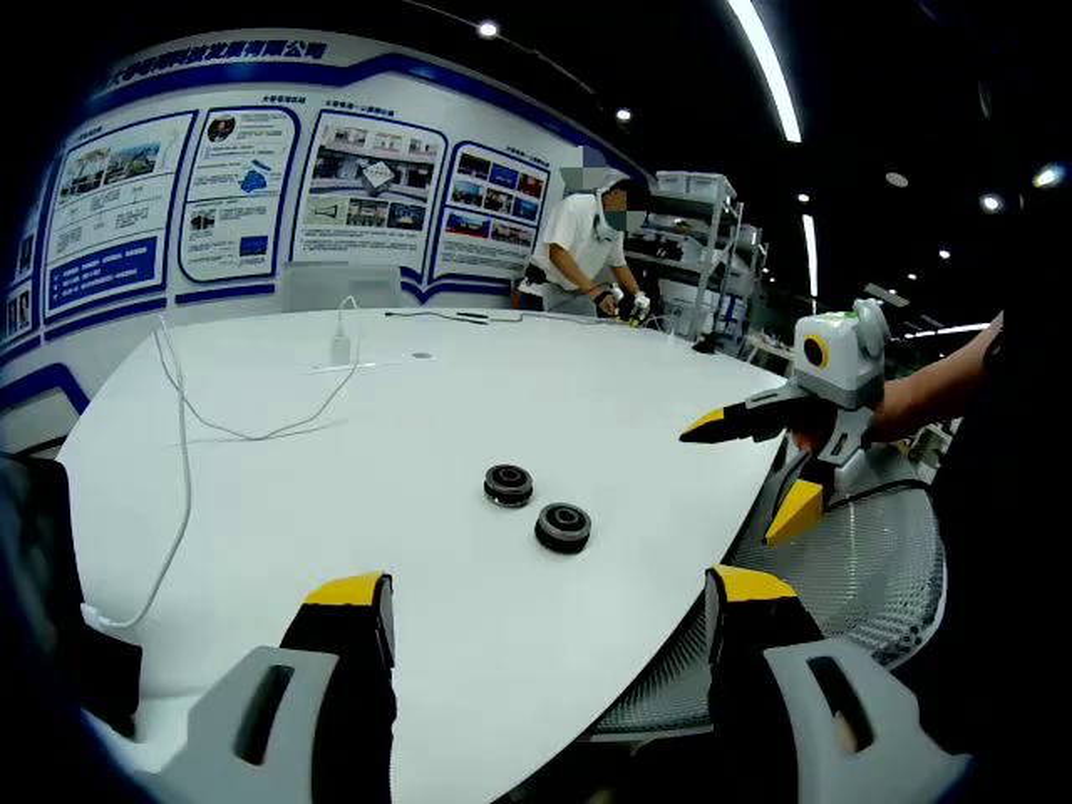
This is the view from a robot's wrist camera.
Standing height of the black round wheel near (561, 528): 2.1 centimeters.
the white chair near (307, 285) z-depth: 89.6 centimeters.
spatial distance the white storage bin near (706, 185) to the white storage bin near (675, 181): 27.0 centimeters.
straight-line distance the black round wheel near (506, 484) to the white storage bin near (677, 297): 306.3 centimeters.
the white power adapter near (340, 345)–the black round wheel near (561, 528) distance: 46.6 centimeters.
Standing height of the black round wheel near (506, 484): 2.0 centimeters.
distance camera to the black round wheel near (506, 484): 29.8 centimeters.
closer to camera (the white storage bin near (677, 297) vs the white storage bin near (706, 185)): The white storage bin near (706, 185).
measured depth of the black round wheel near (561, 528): 25.8 centimeters.
